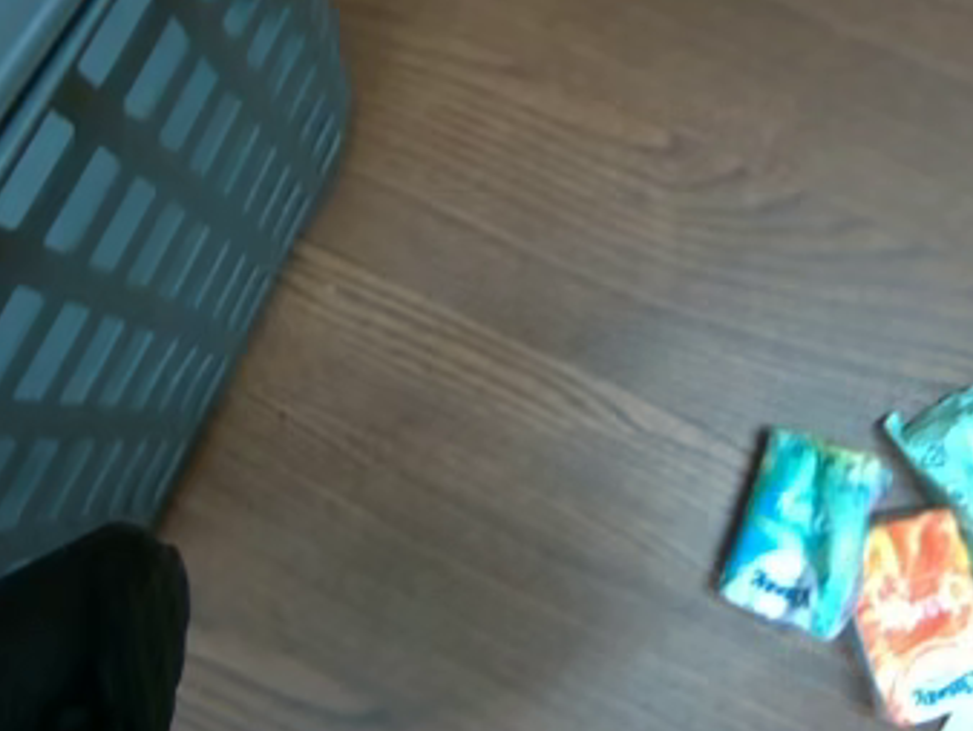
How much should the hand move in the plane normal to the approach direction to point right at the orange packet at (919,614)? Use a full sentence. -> The alignment correction needed for the orange packet at (919,614) in the gripper's own frame is 123 millimetres to the right and 227 millimetres down.
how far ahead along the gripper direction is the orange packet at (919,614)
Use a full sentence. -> Only counting the approach direction, the orange packet at (919,614) is forward of the fingertip plane by 206 millimetres.
